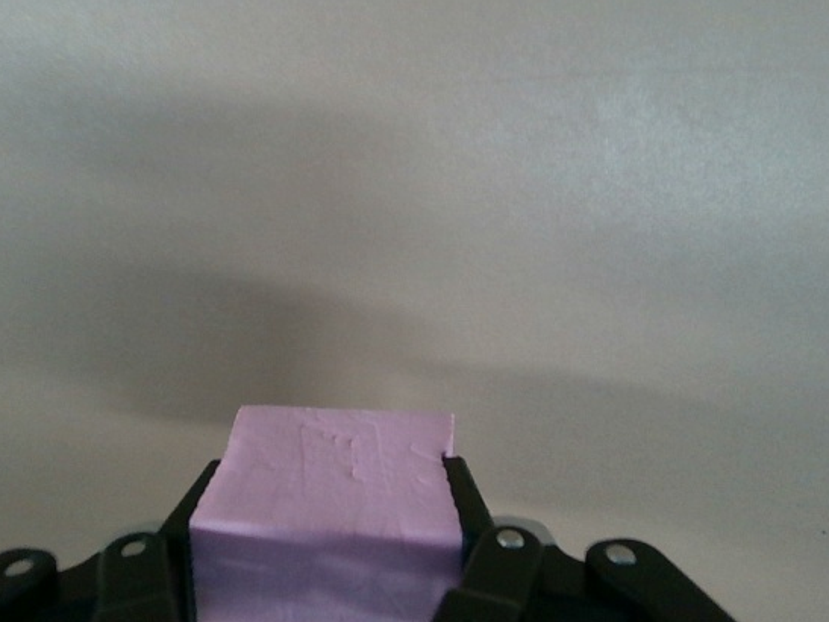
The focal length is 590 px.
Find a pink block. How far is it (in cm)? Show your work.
Position in the image: (323, 521)
Opposite edges: (193, 517), (456, 517)
Apparent size = 456 - 193 = 263 px
Real size ≈ 5.6 cm
Depth = focal length * real size / apparent size = 590 * 5.6 / 263 = 12.6 cm
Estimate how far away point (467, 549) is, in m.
0.119
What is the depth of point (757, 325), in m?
0.263
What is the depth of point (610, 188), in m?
0.254
